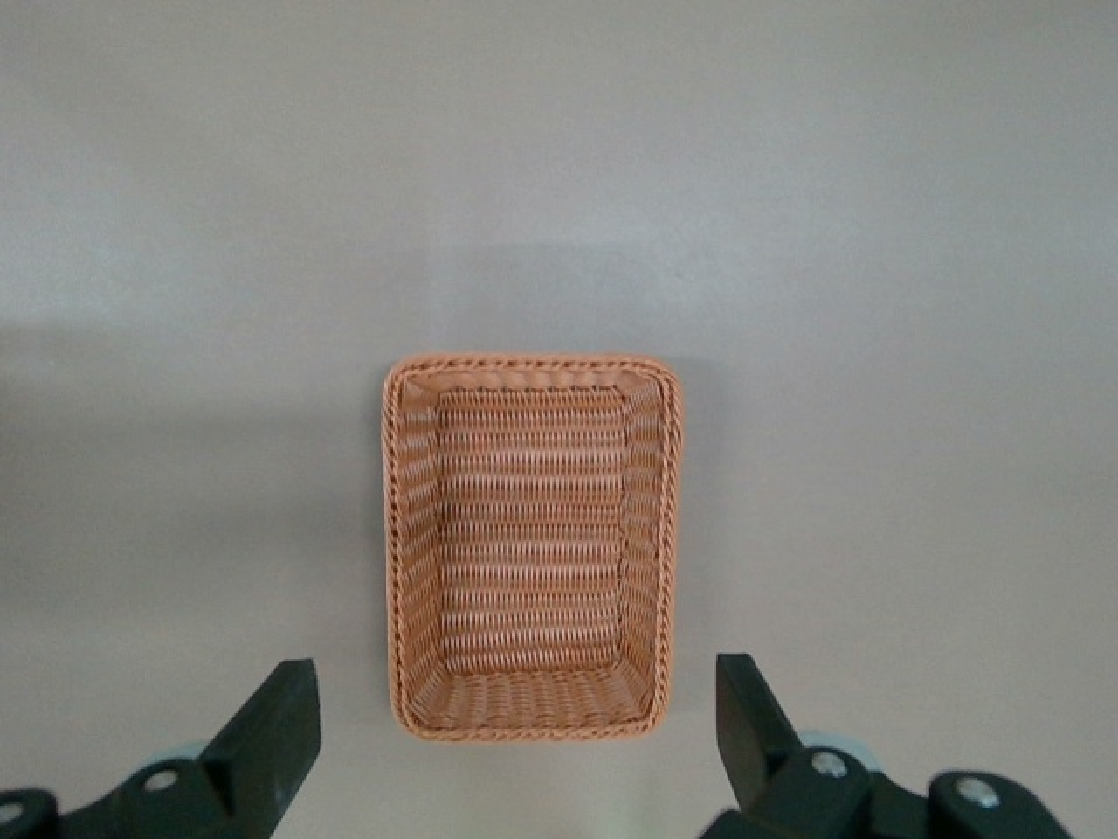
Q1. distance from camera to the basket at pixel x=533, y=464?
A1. 609 millimeters

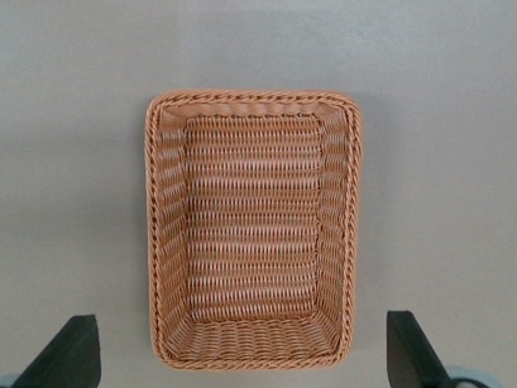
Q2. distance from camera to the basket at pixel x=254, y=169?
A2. 610 millimeters

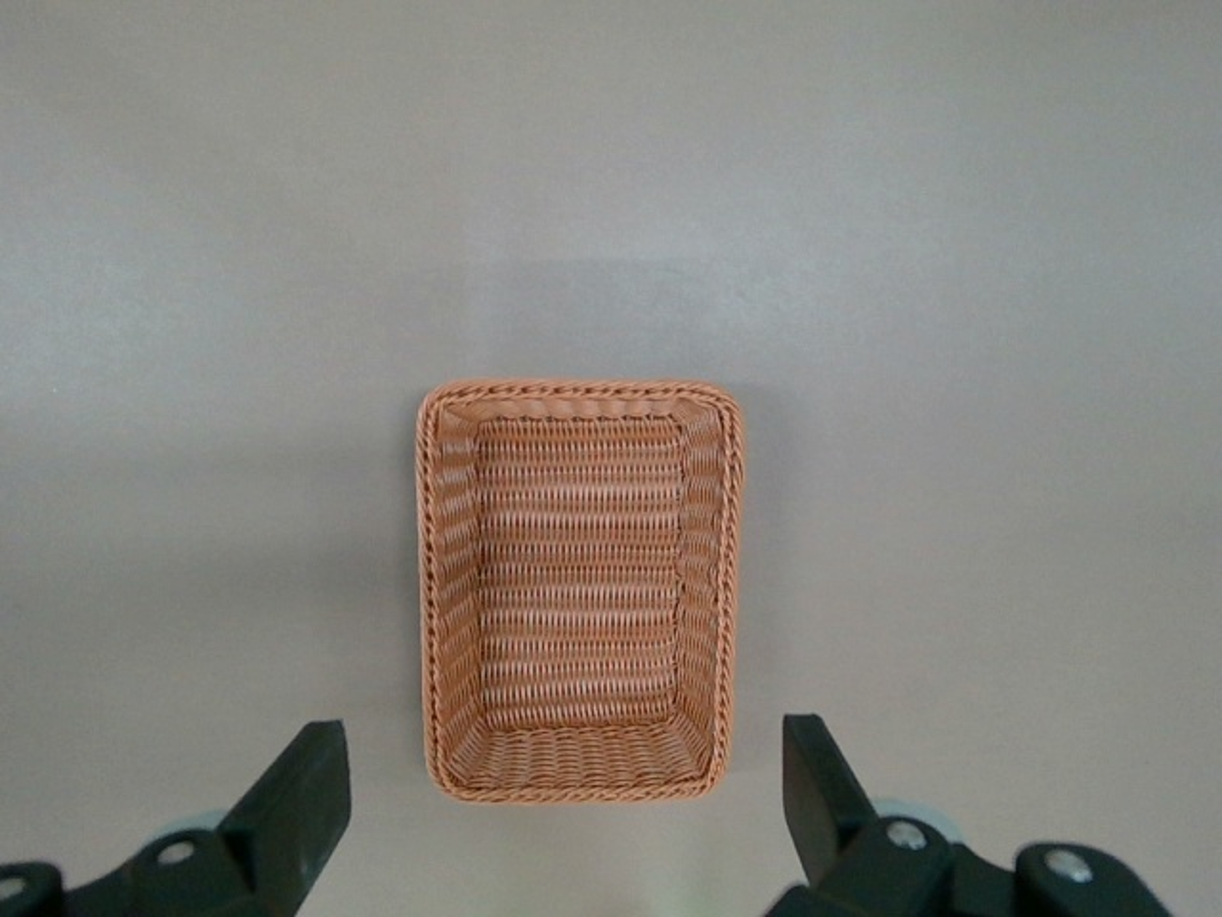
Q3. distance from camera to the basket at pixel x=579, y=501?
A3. 610 millimeters

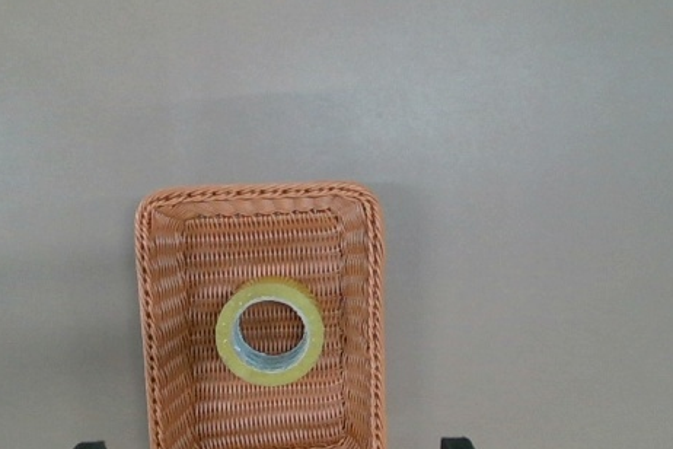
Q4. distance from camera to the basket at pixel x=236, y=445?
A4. 646 millimeters

